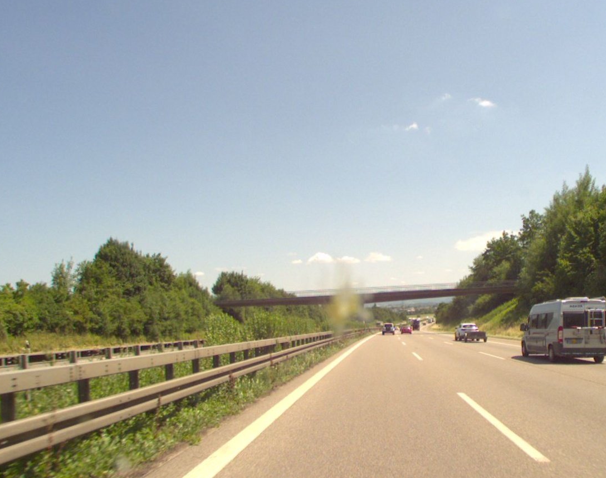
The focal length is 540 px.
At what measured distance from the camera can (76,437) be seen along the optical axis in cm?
576

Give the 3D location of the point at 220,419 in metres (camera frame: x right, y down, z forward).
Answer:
(-1.26, 2.81, 8.34)

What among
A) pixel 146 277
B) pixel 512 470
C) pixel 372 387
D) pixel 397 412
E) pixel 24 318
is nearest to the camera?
pixel 512 470

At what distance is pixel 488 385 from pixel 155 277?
60.8 m

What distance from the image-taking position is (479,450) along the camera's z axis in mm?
5827

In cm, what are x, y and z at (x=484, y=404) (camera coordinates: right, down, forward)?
(338, 301, 934)

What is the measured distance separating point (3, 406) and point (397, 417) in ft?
17.6

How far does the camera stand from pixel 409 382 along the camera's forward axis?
43.2 feet

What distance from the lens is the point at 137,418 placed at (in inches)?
292

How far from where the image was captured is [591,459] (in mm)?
5278

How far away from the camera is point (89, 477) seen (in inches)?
208

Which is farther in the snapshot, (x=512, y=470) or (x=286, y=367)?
(x=286, y=367)

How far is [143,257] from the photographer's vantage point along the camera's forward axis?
69.6m

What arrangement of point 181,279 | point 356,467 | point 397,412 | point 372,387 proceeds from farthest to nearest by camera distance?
point 181,279 → point 372,387 → point 397,412 → point 356,467

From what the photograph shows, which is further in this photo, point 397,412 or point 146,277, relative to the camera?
point 146,277

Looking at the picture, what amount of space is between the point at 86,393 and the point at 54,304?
143 feet

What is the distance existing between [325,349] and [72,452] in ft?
76.6

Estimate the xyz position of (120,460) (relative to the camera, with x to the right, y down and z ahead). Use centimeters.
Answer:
(-187, 228, 561)

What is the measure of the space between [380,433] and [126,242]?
59.8 meters

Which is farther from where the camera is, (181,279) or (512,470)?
(181,279)

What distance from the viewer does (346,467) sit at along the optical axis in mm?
5359

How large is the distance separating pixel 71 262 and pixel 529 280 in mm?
55648

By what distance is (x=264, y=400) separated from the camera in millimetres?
10733
